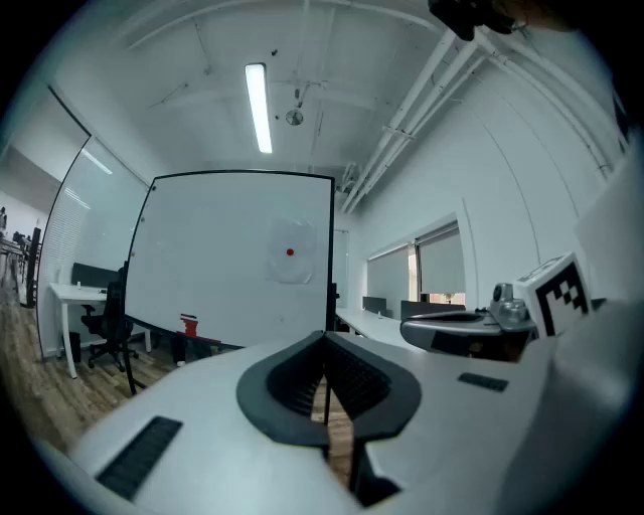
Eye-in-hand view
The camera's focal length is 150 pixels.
i need the depth for the spot at pixel (197,223)
=> 0.64 meters
between the spot at pixel (447,153) and the spot at pixel (351,209) which is further from camera
=> the spot at pixel (351,209)
Looking at this photo, what's the depth of the spot at pixel (292,234)?
=> 0.70 meters
camera to the spot at pixel (370,199) distance pls
=> 2.86 meters
does the spot at pixel (433,213) sit further than 3 meters away from the lens
=> no
